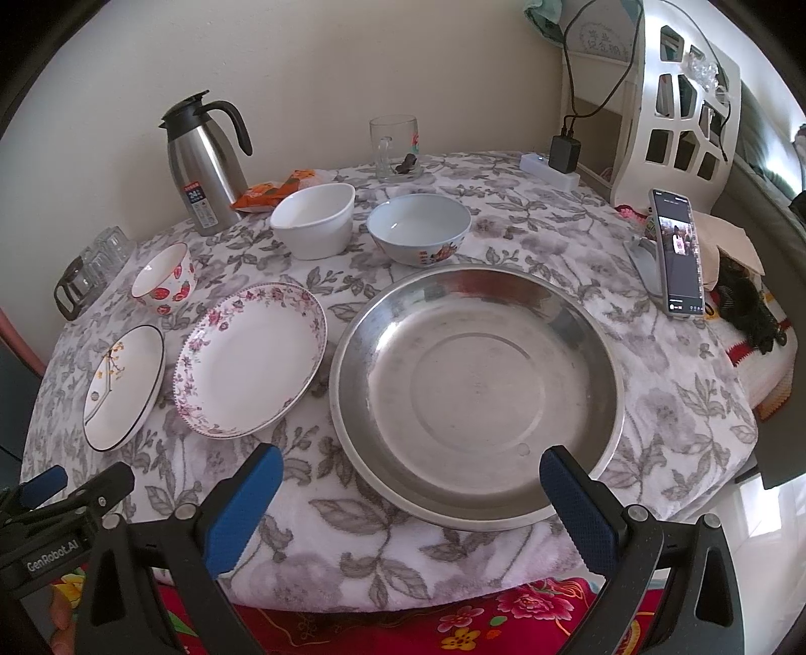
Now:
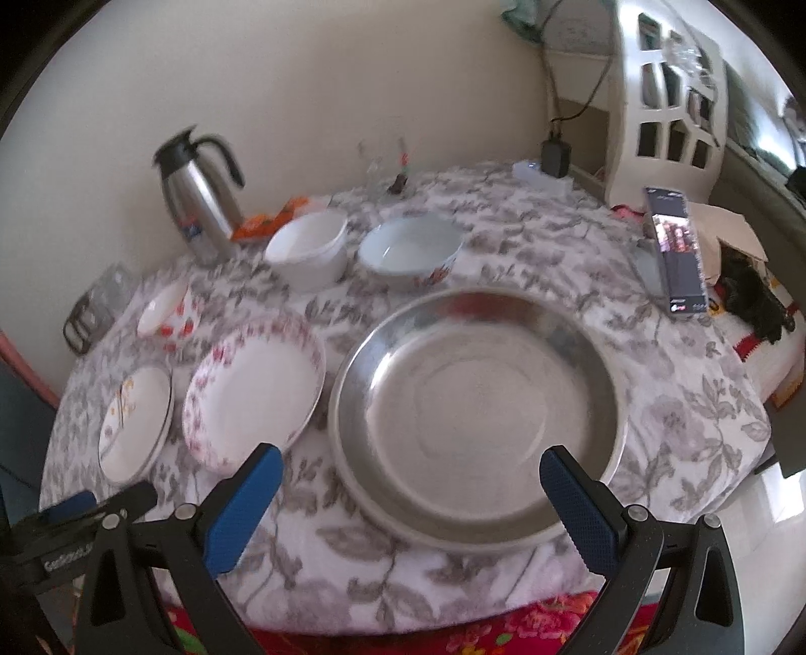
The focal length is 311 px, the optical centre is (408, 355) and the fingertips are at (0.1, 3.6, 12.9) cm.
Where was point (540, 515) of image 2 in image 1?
[536, 494]
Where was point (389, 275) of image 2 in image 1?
[396, 248]
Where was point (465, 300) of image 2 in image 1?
[470, 278]
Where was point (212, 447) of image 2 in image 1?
[203, 413]
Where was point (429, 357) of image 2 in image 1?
[432, 331]
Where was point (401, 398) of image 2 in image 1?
[402, 370]
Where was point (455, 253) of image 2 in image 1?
[463, 232]
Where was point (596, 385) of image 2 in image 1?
[596, 372]
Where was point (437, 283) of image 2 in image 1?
[442, 260]
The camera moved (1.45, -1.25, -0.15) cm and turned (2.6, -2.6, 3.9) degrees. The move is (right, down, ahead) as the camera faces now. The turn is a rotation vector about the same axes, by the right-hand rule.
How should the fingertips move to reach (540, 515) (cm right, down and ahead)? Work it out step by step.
In image 1: (536, 494)
Lens distortion: large, but it has little effect on this depth
Without the rotation = (536, 494) rotated by (-2.6, 2.6, -3.9) degrees = (566, 504)
Shift in x = 566 - 540 = 26 px
Pixels from centre = 566 - 408 = 158 px
Depth = (focal length * move right - pixels from centre * move ahead) / shift = (311 * 1.45 - 158 * (-0.15)) / 26 = (450.95 - (-23.7)) / 26 = 474.65 / 26 = 18.3 cm
Right of the camera: about 9.3 cm
Down from the camera: about 11.3 cm
Offset = (right, down, depth) - fingertips = (9.3, 11.3, 18.3) - (0.1, 3.6, 12.9) = (9.2, 7.7, 5.4) cm
Between the fingers? no
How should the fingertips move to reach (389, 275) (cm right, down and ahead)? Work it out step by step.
In image 1: (396, 248)
Lens distortion: small
Without the rotation = (396, 248) rotated by (-2.6, 2.6, -3.9) degrees = (404, 264)
Shift in x = 404 - 389 = 15 px
Pixels from centre = 404 - 408 = -4 px
Depth = (focal length * move right - pixels from centre * move ahead) / shift = (311 * 1.45 - (-4) * (-0.15)) / 15 = (450.95 - 0.6) / 15 = 450.35 / 15 = 30.0 cm
Right of the camera: about -2.0 cm
Down from the camera: about -7.8 cm
Offset = (right, down, depth) - fingertips = (-2.0, -7.8, 30.0) - (0.1, 3.6, 12.9) = (-2.1, -11.4, 17.1) cm
Between the fingers? no
